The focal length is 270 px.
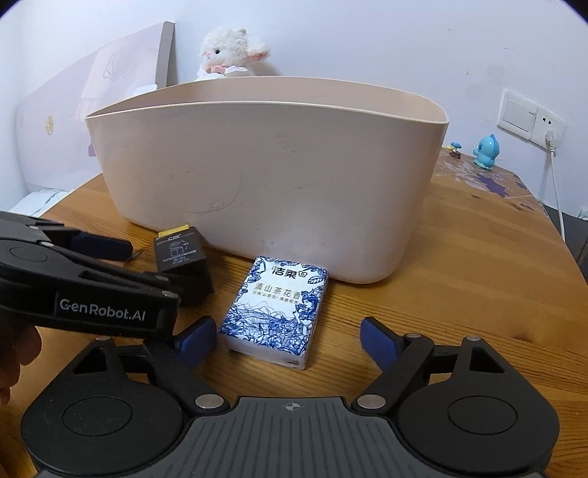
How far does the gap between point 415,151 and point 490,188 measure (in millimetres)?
358

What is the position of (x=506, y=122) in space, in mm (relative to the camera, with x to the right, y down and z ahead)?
(441, -285, 388)

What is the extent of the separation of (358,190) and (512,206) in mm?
354

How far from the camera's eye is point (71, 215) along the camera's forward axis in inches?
10.53

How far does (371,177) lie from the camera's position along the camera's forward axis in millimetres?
124

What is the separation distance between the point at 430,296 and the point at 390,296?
33 mm

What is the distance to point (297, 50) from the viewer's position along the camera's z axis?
0.46 metres

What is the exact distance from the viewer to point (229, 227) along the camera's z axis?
178mm

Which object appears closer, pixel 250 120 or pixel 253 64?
pixel 250 120

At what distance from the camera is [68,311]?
0.230ft

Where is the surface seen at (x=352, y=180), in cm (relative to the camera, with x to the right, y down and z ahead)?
(2.9, -3.8, 12.8)

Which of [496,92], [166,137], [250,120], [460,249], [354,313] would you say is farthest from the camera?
[496,92]

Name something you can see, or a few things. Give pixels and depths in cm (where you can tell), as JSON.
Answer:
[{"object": "blue figurine", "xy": [484, 150], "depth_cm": 40.2}, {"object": "large beige bin", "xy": [272, 165], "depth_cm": 13.4}, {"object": "wall socket", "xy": [544, 127]}, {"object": "pink board", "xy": [92, 103], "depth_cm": 60.9}, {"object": "white plush lamb", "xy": [231, 51], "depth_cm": 41.6}, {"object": "blue-and-white tissue pack", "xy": [278, 311], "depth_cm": 14.6}]

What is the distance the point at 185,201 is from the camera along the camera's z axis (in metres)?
0.17

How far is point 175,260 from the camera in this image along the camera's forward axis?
0.16 metres

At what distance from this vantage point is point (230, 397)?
129 mm

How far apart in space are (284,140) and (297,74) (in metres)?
0.51

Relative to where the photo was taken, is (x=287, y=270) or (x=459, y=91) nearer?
(x=287, y=270)
